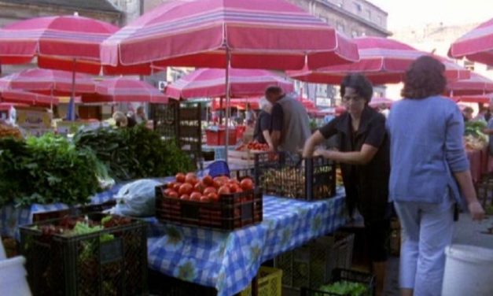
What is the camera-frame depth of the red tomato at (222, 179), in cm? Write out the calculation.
Edges: (214, 181), (229, 178)
Physical size across the view ~ 11.8 cm
Size in the image = sqrt((229 - 214)**2 + (181 - 178)**2) = 15 px
Focal length ~ 540 px
Depth = focal length * physical size / size in the image = 540 * 11.8 / 15 = 424.8 cm
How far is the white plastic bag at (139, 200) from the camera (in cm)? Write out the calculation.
Edges: (109, 210), (154, 210)
Physical size across the view ~ 33.3 cm
Size in the image = 154 - 109 = 45 px
Depth = focal length * physical size / size in the image = 540 * 33.3 / 45 = 399.6 cm
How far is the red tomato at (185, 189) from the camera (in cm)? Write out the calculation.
Edges: (178, 188), (193, 188)
Physical size across the view ~ 10.3 cm
Size in the image = 193 - 178 = 15 px
Depth = focal length * physical size / size in the image = 540 * 10.3 / 15 = 370.8 cm
